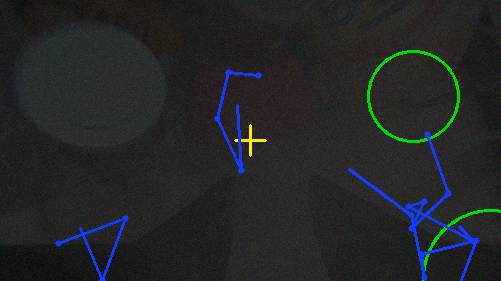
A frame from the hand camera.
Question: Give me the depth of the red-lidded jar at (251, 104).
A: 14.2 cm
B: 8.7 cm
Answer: A: 14.2 cm

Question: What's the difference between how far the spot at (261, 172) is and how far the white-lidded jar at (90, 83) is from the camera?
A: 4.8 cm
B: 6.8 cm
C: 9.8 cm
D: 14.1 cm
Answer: D: 14.1 cm

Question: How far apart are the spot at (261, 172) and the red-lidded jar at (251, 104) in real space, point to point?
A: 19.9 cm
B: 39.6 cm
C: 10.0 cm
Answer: C: 10.0 cm

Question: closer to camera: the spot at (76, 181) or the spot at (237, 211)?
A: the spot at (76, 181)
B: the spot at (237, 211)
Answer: B: the spot at (237, 211)

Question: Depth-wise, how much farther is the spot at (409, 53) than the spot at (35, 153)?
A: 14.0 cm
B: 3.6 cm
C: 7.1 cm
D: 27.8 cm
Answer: B: 3.6 cm

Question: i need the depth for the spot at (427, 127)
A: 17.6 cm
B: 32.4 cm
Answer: B: 32.4 cm

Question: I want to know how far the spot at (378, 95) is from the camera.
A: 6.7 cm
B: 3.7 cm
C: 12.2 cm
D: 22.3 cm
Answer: D: 22.3 cm

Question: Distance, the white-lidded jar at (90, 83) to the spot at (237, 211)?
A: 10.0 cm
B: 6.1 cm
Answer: A: 10.0 cm

